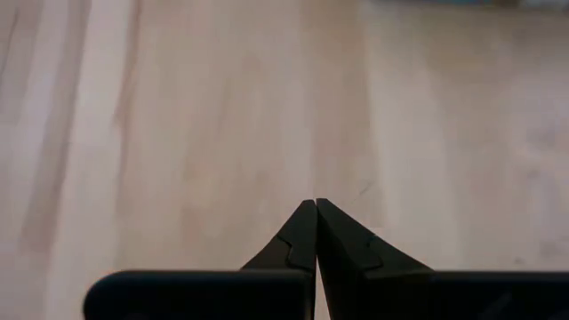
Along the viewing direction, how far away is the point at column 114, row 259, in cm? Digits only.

20

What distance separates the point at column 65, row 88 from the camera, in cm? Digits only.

24

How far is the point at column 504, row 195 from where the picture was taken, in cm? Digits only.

20

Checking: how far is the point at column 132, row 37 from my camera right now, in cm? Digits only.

25

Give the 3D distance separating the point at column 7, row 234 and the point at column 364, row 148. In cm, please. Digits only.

27

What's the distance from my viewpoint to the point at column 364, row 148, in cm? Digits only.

21

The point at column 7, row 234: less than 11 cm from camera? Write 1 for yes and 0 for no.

0

